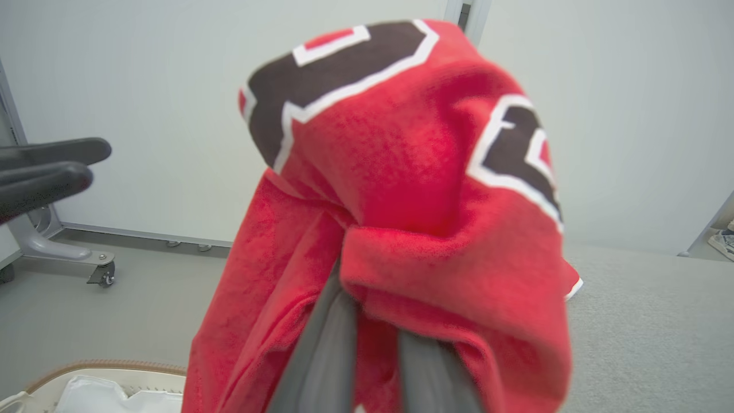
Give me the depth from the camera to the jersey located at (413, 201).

67 mm

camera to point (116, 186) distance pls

717 mm

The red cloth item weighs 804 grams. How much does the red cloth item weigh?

The red cloth item weighs 804 grams.

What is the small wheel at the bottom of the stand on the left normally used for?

It lets the stand be rolled across the floor.

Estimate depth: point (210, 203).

751 mm

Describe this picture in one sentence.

A gripper holds up a bunched red cloth with black and white markings, in front of pale panels and a grey floor.

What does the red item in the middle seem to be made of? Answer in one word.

Fabric

